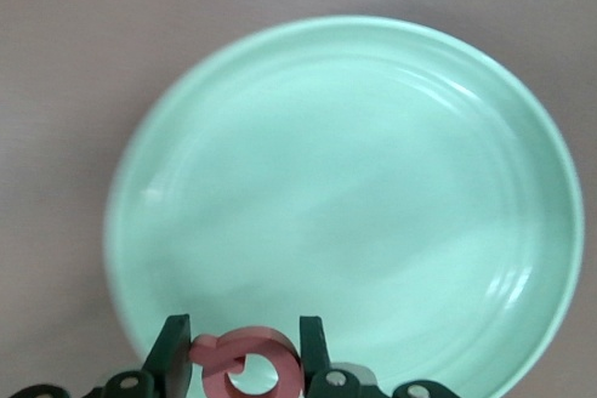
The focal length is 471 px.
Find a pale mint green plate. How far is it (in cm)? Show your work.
Position in the image: (369, 180)
Edge pixels: (119, 165), (583, 237)
Span in pixels = √((583 - 119)² + (237 - 165)²) = 470 px
Actual span ≈ 19.2 cm
Depth = focal length · actual span / span in pixels = 471 · 19.2 / 470 = 19.2 cm
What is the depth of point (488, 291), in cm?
22.0
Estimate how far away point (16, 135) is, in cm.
21.4
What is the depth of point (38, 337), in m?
0.239
